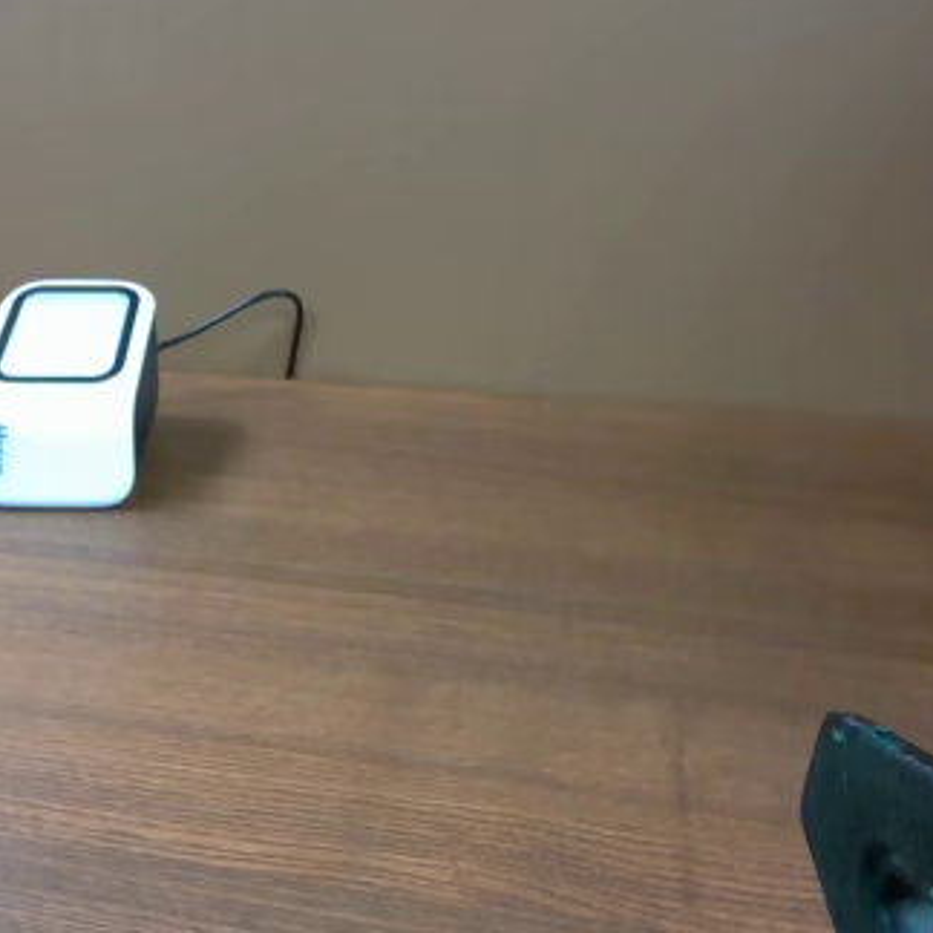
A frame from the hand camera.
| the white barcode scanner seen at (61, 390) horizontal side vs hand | Left. |
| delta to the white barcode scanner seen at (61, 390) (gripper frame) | 6.1 inches left, 4.7 inches down, 14.6 inches forward. |
